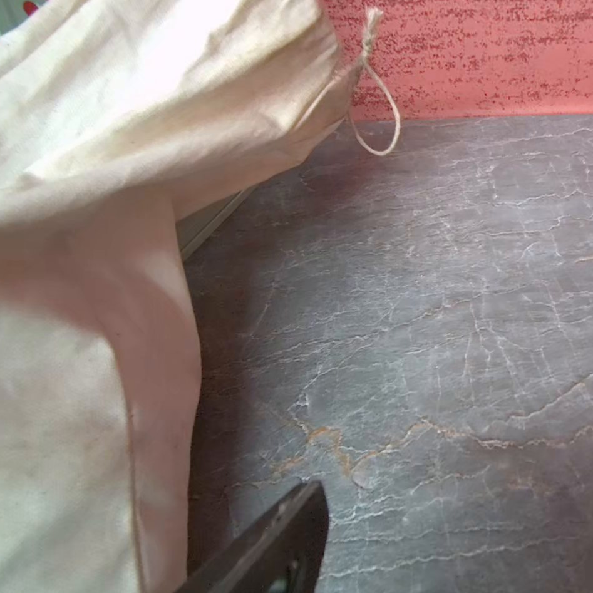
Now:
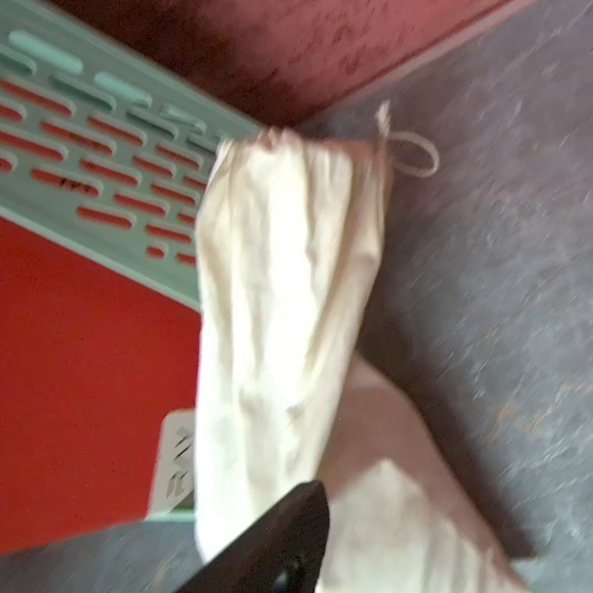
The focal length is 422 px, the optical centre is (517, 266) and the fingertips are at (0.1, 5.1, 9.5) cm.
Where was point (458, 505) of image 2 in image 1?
[168, 502]
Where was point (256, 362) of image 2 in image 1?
[36, 96]
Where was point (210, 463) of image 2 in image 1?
out of view
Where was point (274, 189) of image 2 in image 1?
out of view
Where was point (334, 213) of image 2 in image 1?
[268, 33]
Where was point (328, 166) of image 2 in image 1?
out of view
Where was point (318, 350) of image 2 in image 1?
[138, 146]
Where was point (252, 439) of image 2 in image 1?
out of view
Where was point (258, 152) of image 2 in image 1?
out of view
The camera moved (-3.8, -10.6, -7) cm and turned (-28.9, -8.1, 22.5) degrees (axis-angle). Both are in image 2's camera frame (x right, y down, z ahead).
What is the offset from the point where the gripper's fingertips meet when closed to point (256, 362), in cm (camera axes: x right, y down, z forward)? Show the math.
Match in image 1: (36, 96)
Lens distortion: small
Without the rotation = (36, 96) rotated by (28.9, 8.1, -22.5) degrees = (-3, 69)
Disparity in y = 69 - 362 = -293 px
Pixels from centre = 69 - 266 = -197 px
Depth = (focal length × move down - pixels from centre × move ahead) / disparity = (422 × (-10.6) - (-197) × (-7)) / (-293) = (-4473.2 - 1379) / (-293) = -5852.2 / (-293) = 20.0 cm
Right of the camera ≈ -12.4 cm
Down from the camera ≈ 4.3 cm
Offset = (right, down, depth) - fingertips = (-12.4, 4.3, 20.0) - (0.1, 5.1, 9.5) = (-12.5, -0.8, 10.5) cm
Between the fingers? no
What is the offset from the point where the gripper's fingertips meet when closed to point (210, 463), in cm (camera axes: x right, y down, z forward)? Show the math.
Match in image 1: out of view, so can't triangulate
Depth ≈ 21.6 cm
Right of the camera ≈ -15.7 cm
Down from the camera ≈ 9.4 cm
Offset = (right, down, depth) - fingertips = (-15.7, 9.4, 21.6) - (0.1, 5.1, 9.5) = (-15.8, 4.3, 12.1) cm
Between the fingers? no
